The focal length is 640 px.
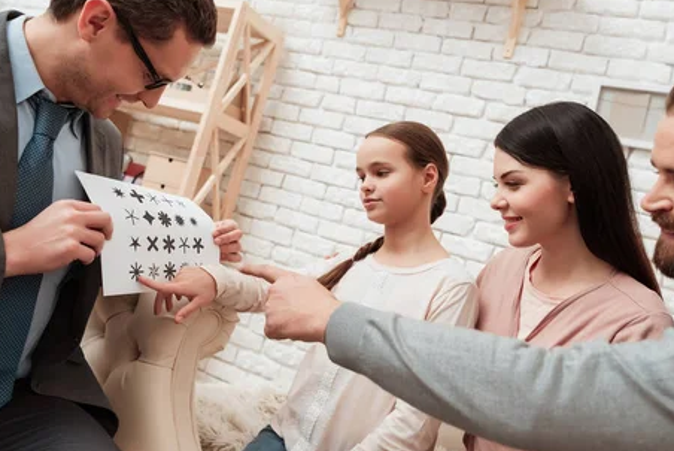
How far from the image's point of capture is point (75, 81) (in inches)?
48.4

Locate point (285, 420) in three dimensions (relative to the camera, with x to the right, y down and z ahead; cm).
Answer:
(-11, 44, 147)

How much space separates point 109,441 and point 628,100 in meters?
1.94

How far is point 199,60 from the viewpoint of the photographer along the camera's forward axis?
2.85 m

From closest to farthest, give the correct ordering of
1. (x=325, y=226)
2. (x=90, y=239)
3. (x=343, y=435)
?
(x=90, y=239)
(x=343, y=435)
(x=325, y=226)

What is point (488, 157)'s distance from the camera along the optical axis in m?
2.42

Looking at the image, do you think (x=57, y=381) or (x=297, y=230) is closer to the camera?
(x=57, y=381)

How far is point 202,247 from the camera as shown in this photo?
1.46 m

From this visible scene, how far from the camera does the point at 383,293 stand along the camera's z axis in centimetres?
145

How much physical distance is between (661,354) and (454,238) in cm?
172

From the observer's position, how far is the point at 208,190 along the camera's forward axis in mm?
2658

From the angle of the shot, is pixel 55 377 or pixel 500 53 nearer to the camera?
pixel 55 377

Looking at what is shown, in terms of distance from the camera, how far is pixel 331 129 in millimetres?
2733

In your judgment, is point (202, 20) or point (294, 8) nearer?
point (202, 20)

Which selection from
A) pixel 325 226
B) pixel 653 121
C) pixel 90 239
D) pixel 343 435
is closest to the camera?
pixel 90 239

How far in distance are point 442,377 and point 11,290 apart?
0.84 m

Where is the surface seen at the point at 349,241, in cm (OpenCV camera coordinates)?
(5, 6, 266)

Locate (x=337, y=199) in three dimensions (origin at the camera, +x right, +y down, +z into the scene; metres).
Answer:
(0.00, -0.11, 2.70)

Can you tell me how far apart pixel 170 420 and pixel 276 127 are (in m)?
1.66

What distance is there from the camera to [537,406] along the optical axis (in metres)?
0.74

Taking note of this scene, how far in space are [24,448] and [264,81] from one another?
191 centimetres

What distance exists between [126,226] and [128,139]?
6.55ft

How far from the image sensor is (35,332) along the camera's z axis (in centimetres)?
130
